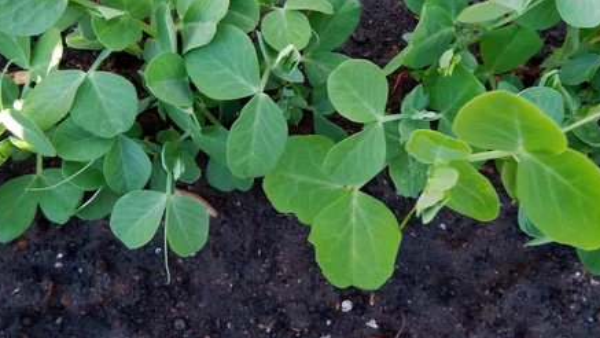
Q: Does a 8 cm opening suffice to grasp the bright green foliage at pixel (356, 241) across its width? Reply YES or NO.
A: YES
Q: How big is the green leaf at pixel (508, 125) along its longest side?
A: 3.5 cm
